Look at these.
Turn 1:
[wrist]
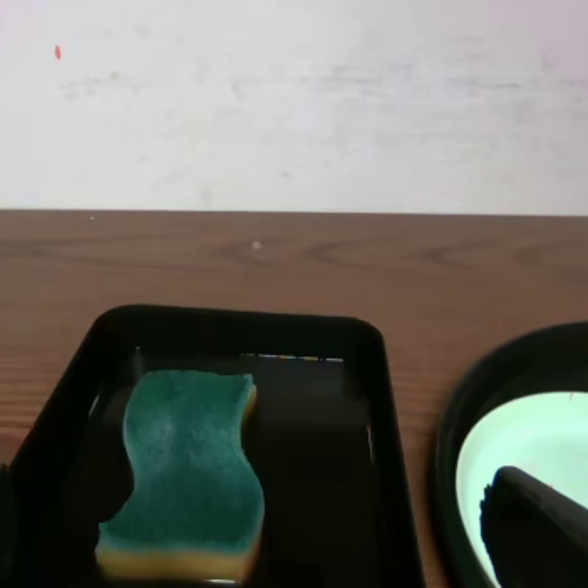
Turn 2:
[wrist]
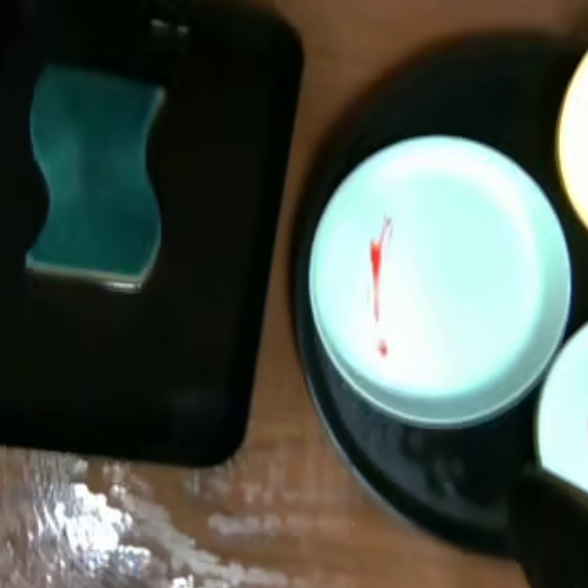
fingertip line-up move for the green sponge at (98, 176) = left 0.087 m, up 0.000 m
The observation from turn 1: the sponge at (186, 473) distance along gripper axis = 0.131 m
